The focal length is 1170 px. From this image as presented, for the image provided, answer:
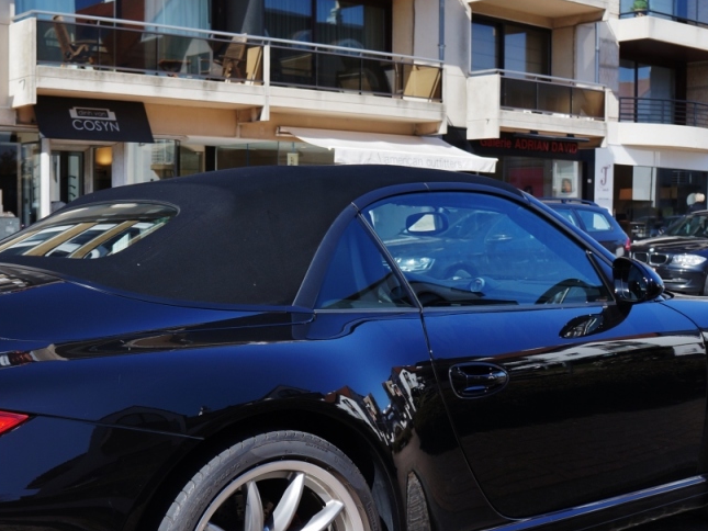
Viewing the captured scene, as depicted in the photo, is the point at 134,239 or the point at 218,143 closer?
the point at 134,239

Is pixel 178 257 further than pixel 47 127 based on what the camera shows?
No

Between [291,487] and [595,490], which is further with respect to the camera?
[595,490]

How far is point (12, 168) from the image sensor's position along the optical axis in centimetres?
2190

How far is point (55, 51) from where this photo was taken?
69.6ft

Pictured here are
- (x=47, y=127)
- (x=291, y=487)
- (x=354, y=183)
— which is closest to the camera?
(x=291, y=487)

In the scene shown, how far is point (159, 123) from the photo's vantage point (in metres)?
23.7

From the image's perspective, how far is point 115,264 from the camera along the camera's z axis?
3400 mm

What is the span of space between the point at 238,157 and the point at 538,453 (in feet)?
72.3

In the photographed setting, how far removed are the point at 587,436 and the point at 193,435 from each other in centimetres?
164

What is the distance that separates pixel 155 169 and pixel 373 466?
20.9 m

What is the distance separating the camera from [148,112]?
23455 millimetres

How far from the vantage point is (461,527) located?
11.7 feet

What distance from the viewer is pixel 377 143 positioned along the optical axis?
26308 millimetres

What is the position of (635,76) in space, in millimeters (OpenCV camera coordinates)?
(8202, -5534, 35779)

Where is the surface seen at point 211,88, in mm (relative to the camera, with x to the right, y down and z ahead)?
(-2836, -3508, 23300)

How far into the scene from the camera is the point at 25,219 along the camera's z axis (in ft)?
72.3

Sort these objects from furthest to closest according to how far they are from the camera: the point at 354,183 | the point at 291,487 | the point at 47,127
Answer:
the point at 47,127 > the point at 354,183 > the point at 291,487

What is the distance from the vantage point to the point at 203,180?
13.2ft

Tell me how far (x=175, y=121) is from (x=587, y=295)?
800 inches

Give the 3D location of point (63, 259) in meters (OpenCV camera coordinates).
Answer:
(-0.91, -0.02, 3.60)

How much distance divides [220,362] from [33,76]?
19.0 meters

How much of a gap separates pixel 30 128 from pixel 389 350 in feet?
64.0
